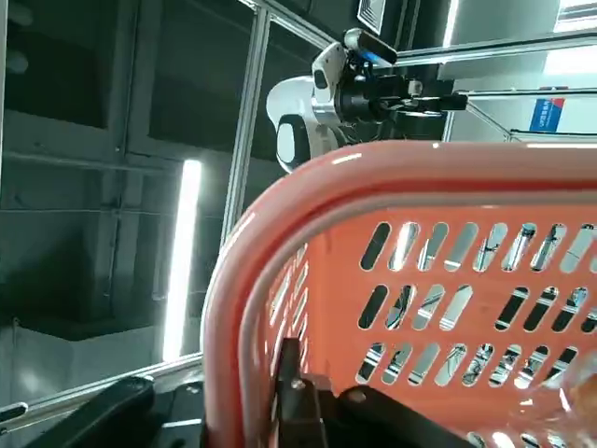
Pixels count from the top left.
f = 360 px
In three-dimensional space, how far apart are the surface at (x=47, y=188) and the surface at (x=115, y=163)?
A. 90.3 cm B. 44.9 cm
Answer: B.
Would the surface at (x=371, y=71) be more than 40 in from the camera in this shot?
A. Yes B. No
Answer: B.
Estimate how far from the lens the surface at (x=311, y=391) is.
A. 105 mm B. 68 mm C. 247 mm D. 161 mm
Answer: A.
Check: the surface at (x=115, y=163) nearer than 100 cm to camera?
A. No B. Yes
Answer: A.
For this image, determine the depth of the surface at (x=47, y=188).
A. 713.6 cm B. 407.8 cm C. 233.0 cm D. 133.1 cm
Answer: C.
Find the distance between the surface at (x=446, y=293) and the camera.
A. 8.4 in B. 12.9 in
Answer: A.
